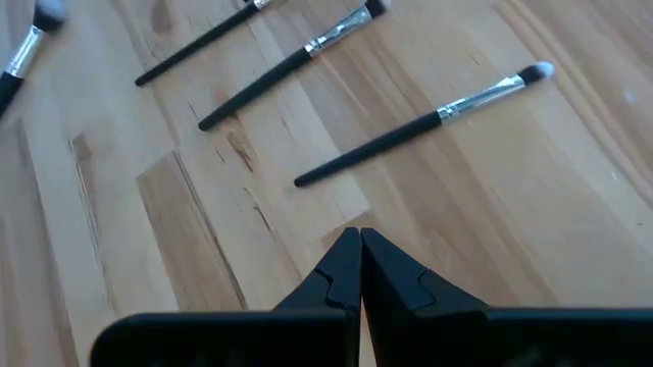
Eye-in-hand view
Operator: If the robot picked up the handle located at (430, 121) and carried it to the thin brush located at (53, 21), would that object end up farther from the camera or closer to it than where it started?
Robot: Farther
Operator: Where the handle located at (430, 121) is the reference, is the thin brush located at (53, 21) right or left of it in the photo?
Robot: Left
Operator: in the photo, does the thin brush located at (53, 21) have to go down or up to get to the handle located at (430, 121)?
Robot: Down
